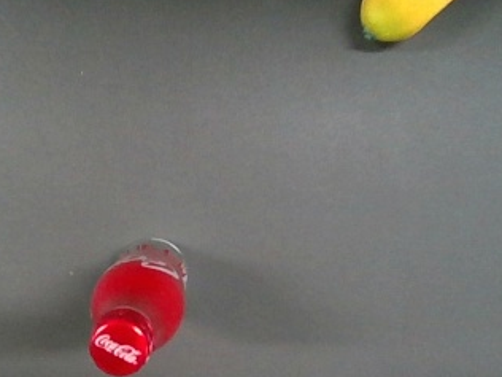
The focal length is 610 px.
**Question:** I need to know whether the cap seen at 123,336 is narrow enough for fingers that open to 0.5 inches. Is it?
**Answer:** No.

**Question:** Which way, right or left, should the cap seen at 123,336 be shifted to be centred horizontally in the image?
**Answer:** Right.

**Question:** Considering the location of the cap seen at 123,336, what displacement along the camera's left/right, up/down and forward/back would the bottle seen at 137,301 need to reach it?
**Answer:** Left: 0.2 inches, down: 0.5 inches, back: 1.1 inches.

